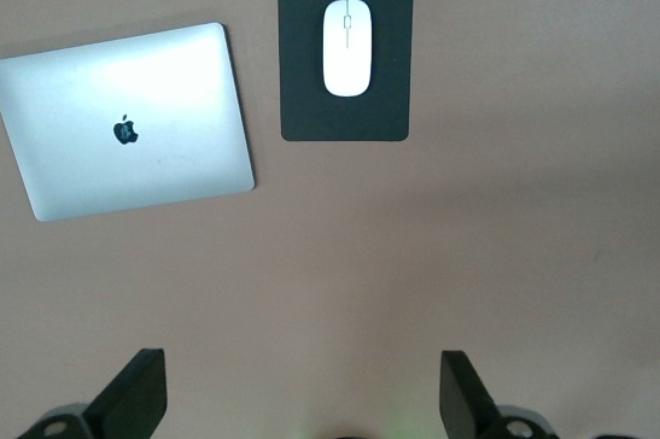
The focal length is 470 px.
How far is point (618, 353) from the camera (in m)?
0.68
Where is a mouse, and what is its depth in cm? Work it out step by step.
Location: (348, 15)
Endpoints: (323, 47), (371, 47)
Size in the image = 371 − 323 = 48 px
Real size ≈ 5.7 cm
Distance = focal length × real size / size in the image = 470 × 5.7 / 48 = 55.8 cm
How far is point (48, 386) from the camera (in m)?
0.70
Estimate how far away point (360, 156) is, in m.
0.61
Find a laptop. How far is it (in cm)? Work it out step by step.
Location: (128, 123)
Endpoints: (12, 144), (238, 105)
Size in the image = √((238 − 12)² + (144 − 105)²) = 229 px
Real size ≈ 30.4 cm
Distance = focal length × real size / size in the image = 470 × 30.4 / 229 = 62.4 cm
